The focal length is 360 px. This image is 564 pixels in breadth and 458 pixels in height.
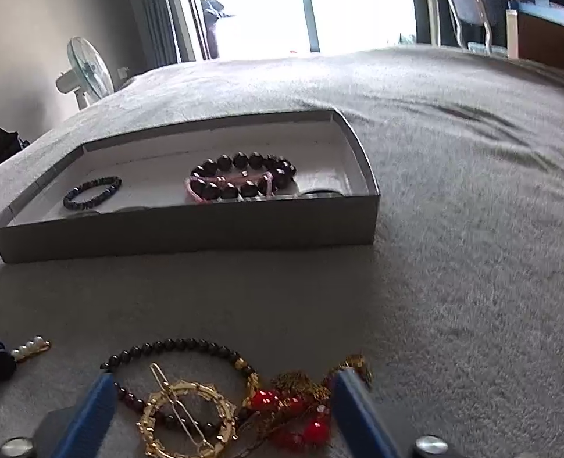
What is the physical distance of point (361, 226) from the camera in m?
0.214

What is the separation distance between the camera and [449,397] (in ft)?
0.419

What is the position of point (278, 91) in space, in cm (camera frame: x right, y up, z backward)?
(0.1, 24.2, -59.8)

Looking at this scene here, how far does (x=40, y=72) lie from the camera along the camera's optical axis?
147.8 centimetres

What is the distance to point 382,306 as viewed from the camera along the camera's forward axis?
17.6cm

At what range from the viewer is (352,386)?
9.5 cm

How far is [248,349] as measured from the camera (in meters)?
0.160

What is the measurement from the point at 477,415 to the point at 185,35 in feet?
9.038

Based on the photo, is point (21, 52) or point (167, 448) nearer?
point (167, 448)

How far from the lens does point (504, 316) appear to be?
0.528ft

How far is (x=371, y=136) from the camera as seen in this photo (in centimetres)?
37.8

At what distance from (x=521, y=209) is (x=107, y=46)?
2.527m

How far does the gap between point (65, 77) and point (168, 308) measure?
191.4 cm

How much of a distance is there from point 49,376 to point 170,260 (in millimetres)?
106

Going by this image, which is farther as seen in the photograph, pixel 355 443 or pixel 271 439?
pixel 271 439

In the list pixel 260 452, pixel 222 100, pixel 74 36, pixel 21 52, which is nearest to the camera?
pixel 260 452

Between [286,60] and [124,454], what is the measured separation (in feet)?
3.246

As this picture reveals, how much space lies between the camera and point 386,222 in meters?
0.238

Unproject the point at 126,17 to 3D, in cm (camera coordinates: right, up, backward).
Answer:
(-105.1, 164.3, -215.7)

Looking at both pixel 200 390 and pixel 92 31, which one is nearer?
pixel 200 390

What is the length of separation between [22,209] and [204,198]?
175 mm

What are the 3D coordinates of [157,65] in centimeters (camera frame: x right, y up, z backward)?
(-84.8, 123.6, -232.5)

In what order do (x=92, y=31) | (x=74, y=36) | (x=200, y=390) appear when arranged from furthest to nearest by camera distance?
(x=92, y=31), (x=74, y=36), (x=200, y=390)
